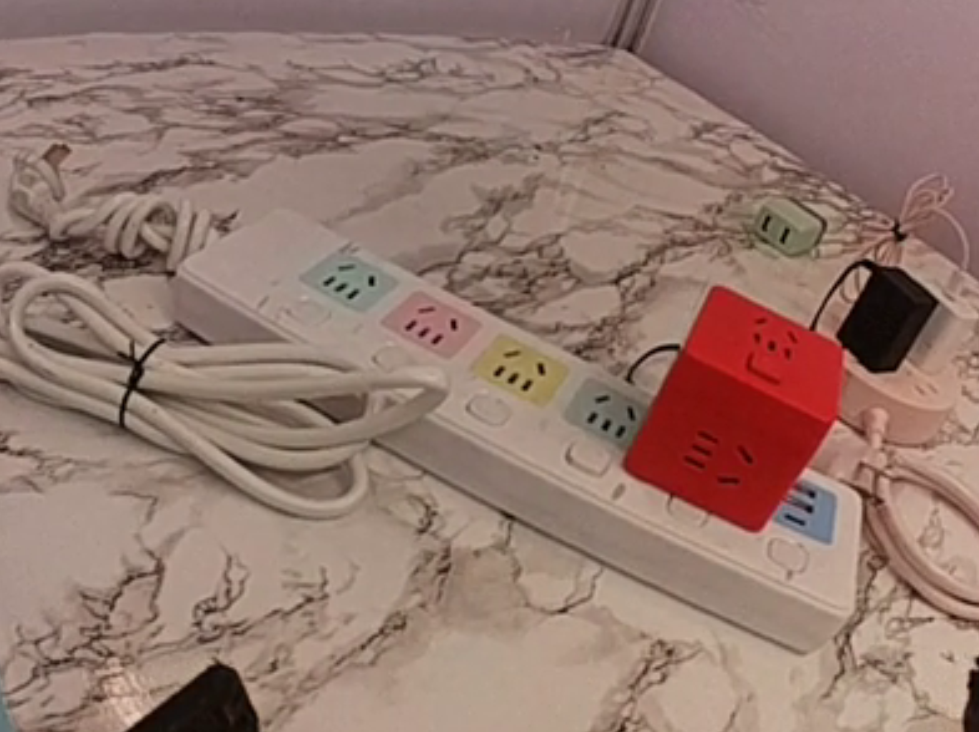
Which side of the red cube adapter is its far side from the gripper, right or left, as the camera sees it? Answer: right
Does nudging the red cube adapter toward the right edge of the picture mean closing in on the white power strip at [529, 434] sideways? Answer: no
